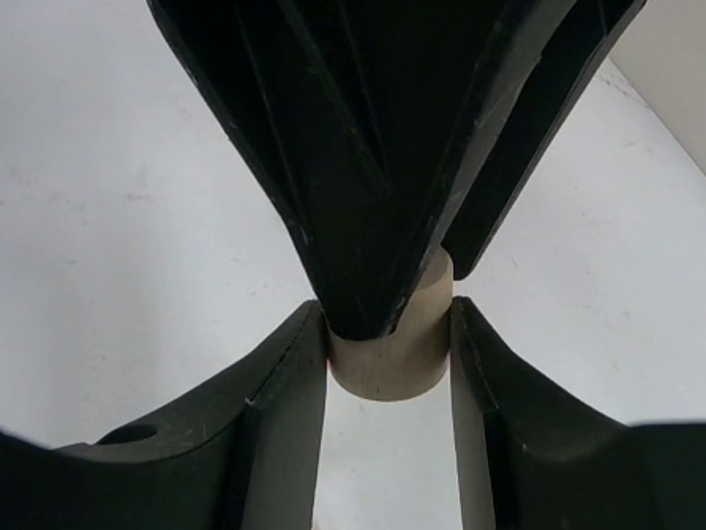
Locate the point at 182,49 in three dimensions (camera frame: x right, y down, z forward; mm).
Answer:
(-28, -35, 103)

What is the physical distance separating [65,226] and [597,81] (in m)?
0.543

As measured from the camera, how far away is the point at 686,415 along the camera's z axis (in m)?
0.433

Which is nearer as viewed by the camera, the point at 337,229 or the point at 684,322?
the point at 337,229

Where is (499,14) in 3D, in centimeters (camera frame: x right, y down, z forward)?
(2.0, -3.5, 8.4)

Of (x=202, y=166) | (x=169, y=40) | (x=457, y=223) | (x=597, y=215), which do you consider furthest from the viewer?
(x=597, y=215)

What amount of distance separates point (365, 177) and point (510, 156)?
0.040 meters

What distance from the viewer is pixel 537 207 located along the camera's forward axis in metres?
0.526

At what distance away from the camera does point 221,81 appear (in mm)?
108

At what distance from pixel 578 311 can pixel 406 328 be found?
372mm

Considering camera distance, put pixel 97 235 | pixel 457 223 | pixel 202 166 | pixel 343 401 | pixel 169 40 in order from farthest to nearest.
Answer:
pixel 202 166, pixel 97 235, pixel 343 401, pixel 457 223, pixel 169 40

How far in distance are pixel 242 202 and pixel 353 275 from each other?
1.170 ft

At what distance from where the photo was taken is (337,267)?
0.122 meters

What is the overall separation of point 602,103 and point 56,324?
546 mm

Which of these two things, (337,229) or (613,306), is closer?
(337,229)

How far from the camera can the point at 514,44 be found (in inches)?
3.10

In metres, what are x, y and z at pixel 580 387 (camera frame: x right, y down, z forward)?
(0.160, 0.086, 0.430)

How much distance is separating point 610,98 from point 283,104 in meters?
0.622

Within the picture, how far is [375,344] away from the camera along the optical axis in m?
0.137

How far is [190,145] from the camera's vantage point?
1.595ft

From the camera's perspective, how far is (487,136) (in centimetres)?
9.5

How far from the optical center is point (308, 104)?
0.109m
